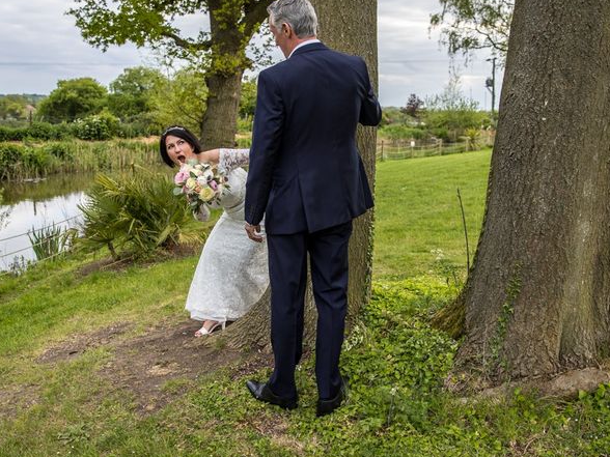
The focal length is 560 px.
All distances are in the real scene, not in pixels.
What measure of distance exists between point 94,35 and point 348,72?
12743 mm

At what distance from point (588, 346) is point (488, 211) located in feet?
3.23

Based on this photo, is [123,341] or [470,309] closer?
[470,309]

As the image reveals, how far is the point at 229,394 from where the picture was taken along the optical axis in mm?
3566

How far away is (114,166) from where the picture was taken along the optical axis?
22290mm

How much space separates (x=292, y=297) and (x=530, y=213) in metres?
1.46

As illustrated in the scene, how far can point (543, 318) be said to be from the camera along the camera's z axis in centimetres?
321

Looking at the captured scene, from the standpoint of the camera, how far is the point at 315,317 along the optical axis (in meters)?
3.93

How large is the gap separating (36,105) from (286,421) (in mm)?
69219

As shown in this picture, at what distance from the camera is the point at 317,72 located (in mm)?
2894

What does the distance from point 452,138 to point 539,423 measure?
4430 centimetres

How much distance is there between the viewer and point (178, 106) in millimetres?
19098

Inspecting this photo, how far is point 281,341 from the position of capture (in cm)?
328

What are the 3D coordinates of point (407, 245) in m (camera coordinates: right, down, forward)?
(1.53, 0.25, 8.27)

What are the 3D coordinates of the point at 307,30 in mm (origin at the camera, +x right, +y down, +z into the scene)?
(14, -1061, 2962)

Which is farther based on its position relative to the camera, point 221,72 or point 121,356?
point 221,72

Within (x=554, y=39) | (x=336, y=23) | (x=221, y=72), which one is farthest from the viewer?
(x=221, y=72)

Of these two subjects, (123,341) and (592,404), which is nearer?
(592,404)

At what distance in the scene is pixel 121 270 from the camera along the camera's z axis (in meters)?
8.40

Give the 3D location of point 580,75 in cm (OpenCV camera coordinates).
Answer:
(151, -84, 301)

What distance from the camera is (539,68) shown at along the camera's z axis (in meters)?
3.07

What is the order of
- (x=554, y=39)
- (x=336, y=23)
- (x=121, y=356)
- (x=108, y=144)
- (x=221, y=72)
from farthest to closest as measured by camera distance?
1. (x=108, y=144)
2. (x=221, y=72)
3. (x=121, y=356)
4. (x=336, y=23)
5. (x=554, y=39)

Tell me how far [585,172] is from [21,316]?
623 centimetres
